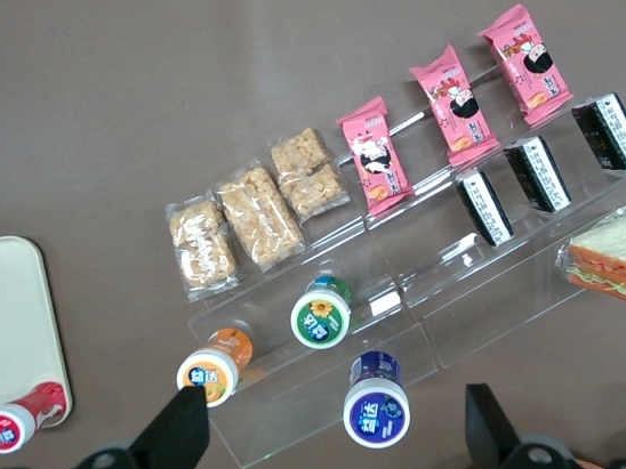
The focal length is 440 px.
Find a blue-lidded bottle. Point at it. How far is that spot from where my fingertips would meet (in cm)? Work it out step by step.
Where the fingertips would meet: at (340, 389), depth ≈ 15.5 cm
Blue-lidded bottle: at (376, 412), depth ≈ 35.8 cm
Ahead = object depth - fingertip depth = 35.8 - 15.5 = 20.3 cm
Right of the fingertips ≈ 1.6 cm
Down from the fingertips ≈ 8.9 cm
Distance = √(ahead² + right² + down²) = √(20.3² + 1.6² + 8.9²) = 22.2 cm
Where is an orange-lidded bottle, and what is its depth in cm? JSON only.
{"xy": [213, 373], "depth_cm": 41.9}
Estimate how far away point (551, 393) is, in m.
0.60
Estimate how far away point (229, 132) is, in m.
0.56
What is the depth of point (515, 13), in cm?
48.7
